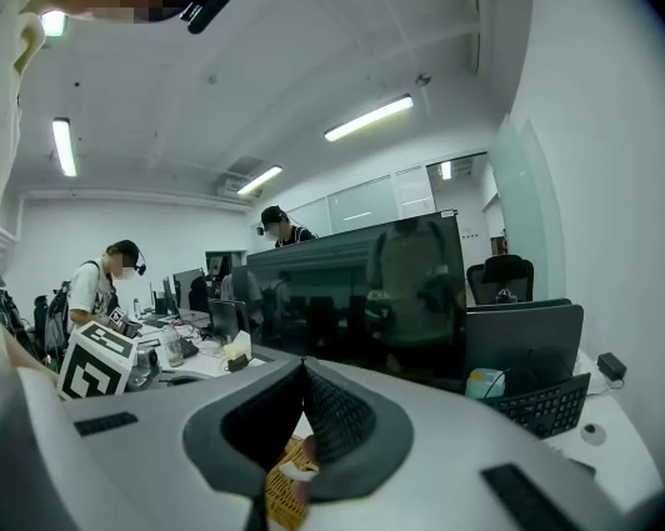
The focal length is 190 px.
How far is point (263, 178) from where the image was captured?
3.011 metres

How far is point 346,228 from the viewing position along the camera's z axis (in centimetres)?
323.0

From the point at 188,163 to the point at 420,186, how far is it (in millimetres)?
4027

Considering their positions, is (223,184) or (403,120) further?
(223,184)

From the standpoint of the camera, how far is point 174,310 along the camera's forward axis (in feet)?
5.442

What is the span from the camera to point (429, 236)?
34.1cm

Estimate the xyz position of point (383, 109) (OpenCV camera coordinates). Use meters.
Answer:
(0.667, -1.882, 1.900)

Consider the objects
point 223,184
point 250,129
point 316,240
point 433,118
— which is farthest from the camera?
point 223,184

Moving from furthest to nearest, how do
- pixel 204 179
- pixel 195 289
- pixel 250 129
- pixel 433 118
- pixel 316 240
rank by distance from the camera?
pixel 204 179 > pixel 250 129 > pixel 433 118 > pixel 195 289 > pixel 316 240

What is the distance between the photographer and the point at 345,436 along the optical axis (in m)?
0.063

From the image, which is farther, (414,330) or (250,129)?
(250,129)

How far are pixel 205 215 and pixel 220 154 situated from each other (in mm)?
1593

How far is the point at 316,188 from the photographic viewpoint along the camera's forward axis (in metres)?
3.412

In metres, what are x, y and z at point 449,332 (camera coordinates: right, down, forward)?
(0.215, 0.122, 0.313)

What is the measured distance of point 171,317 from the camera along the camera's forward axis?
1.615 metres

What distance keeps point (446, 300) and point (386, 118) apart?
3432 millimetres

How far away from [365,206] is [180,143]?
11.009 ft

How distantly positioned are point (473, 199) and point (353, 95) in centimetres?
233.5

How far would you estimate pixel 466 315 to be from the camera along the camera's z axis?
0.301 metres

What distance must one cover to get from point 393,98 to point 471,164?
4.933 feet

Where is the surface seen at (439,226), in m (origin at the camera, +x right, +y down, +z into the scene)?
(0.201, -0.071, 0.333)

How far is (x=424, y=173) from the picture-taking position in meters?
2.527

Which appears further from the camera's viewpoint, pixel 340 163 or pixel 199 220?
pixel 199 220
